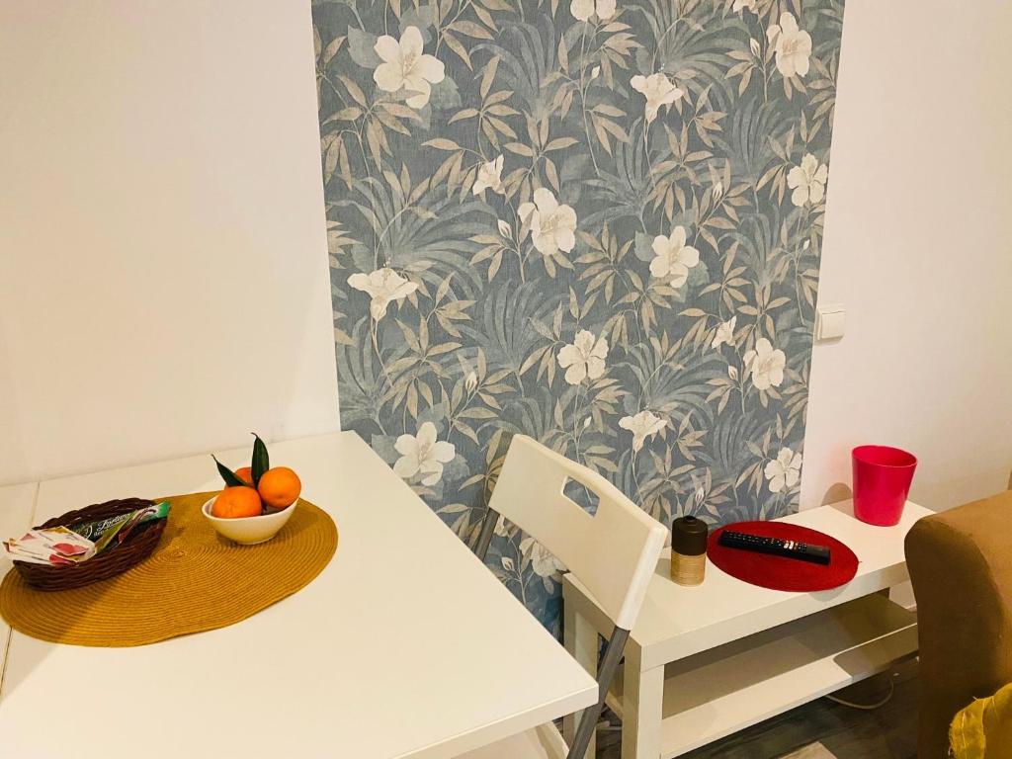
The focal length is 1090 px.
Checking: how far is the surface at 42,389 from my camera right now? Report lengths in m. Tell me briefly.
Looking through the camera, the surface at 42,389 is about 1.811 m away.

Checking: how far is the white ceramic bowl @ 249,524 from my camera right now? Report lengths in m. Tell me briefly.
Looking through the camera, the white ceramic bowl @ 249,524 is about 1.563 m away.

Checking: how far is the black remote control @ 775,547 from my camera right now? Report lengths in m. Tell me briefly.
Looking through the camera, the black remote control @ 775,547 is about 2.266 m away.

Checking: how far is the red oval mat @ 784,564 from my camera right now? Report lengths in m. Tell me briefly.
Looking through the camera, the red oval mat @ 784,564 is about 2.234 m away.

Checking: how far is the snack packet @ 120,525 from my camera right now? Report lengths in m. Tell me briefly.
Looking through the camera, the snack packet @ 120,525 is about 1.539 m away.

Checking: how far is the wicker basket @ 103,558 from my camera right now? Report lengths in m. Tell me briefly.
Looking through the camera, the wicker basket @ 103,558 is about 1.486 m away.

